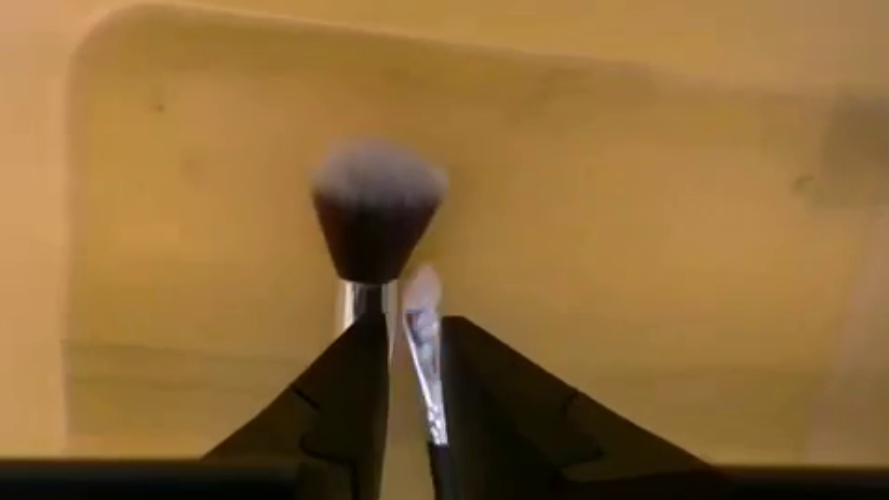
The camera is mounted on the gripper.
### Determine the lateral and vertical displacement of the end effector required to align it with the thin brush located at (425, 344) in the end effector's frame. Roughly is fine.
Lining the jaws up with the thin brush located at (425, 344) requires a translation of 0.00 m right and 0.01 m down.

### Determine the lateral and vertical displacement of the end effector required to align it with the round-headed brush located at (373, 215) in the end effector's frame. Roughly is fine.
Lining the jaws up with the round-headed brush located at (373, 215) requires a translation of 0.01 m left and 0.02 m up.

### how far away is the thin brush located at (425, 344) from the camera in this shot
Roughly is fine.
The thin brush located at (425, 344) appears at a camera distance of 0.13 m.

